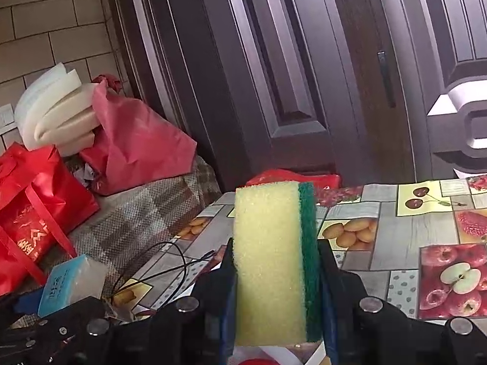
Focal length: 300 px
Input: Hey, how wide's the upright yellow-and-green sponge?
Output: 0.030 metres
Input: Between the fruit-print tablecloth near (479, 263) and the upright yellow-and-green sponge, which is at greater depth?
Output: the fruit-print tablecloth
